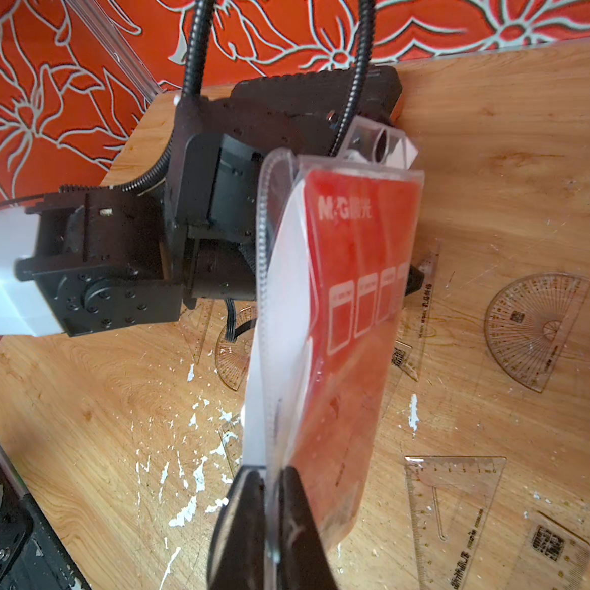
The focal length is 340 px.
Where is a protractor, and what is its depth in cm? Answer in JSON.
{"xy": [533, 311], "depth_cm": 28.3}
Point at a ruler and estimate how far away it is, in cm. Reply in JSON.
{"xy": [557, 552], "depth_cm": 22.1}
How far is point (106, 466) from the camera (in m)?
0.418
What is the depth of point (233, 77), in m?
0.674
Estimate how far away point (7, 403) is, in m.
0.564
